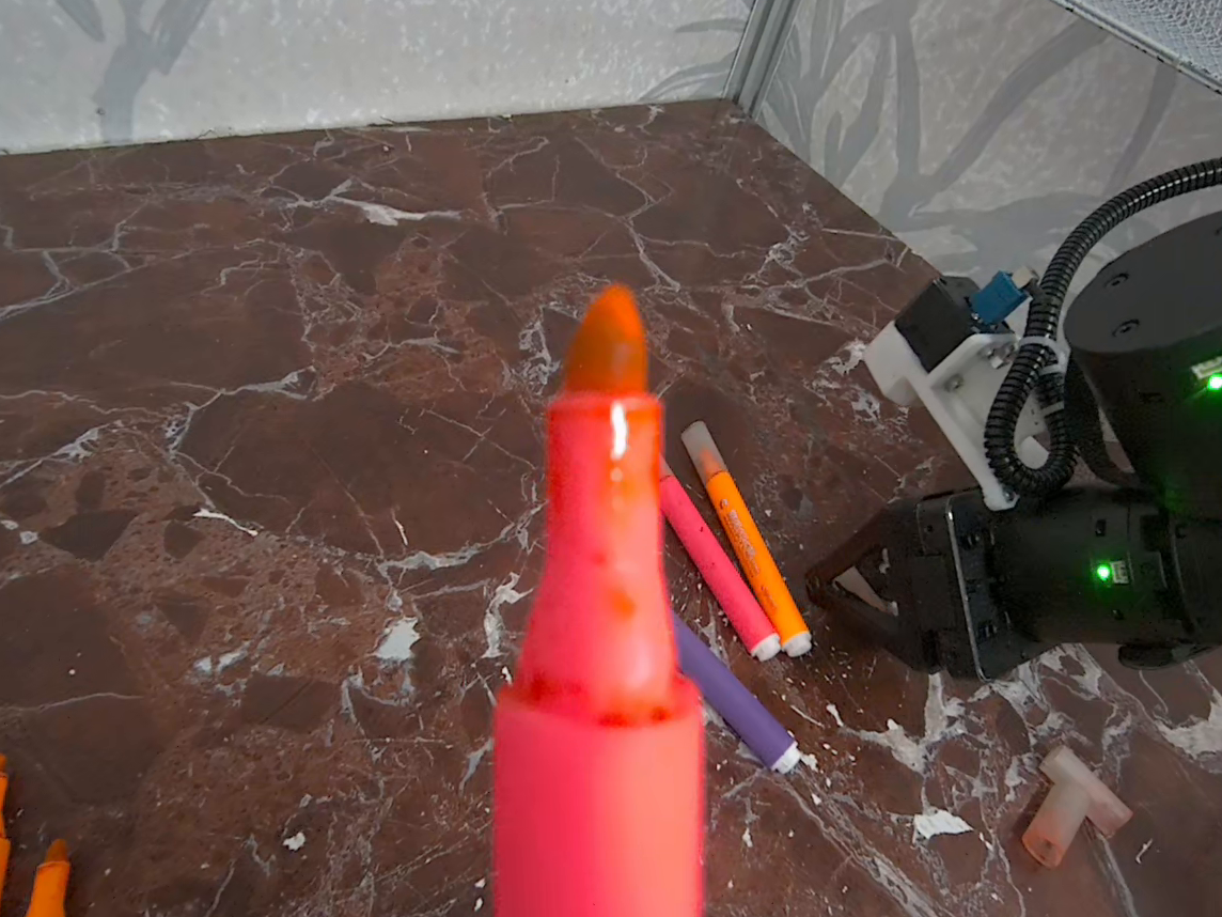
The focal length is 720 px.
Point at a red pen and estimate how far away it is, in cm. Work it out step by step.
Position in the image: (595, 724)
Opposite edges: (496, 713), (700, 713)
Span in the image = 700 - 496 = 204 px
Physical span ~ 1.3 cm
Distance from the camera = focal length * physical span / span in the image = 720 * 1.3 / 204 = 4.6 cm
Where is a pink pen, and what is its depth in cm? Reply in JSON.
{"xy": [745, 612], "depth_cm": 33.8}
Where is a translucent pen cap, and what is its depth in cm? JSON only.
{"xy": [702, 448], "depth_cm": 39.9}
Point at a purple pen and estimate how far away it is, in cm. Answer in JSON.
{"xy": [737, 705], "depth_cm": 30.7}
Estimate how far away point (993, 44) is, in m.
0.62
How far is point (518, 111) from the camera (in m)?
0.66
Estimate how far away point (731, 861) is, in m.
0.28
